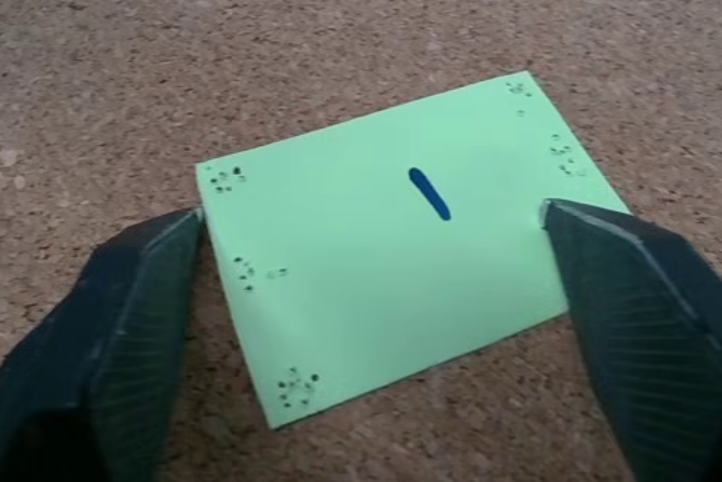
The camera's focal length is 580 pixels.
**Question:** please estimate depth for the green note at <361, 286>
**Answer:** 10cm

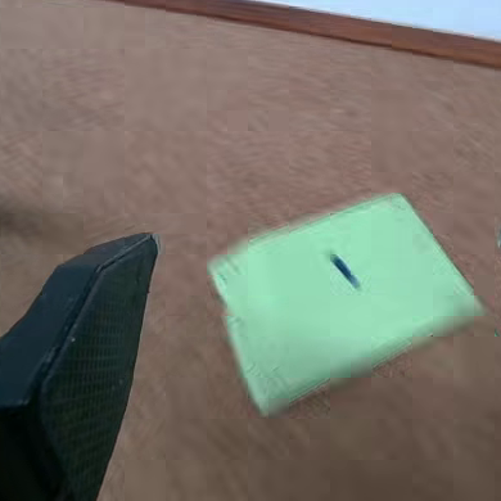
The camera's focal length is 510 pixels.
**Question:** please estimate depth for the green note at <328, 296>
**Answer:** 16cm

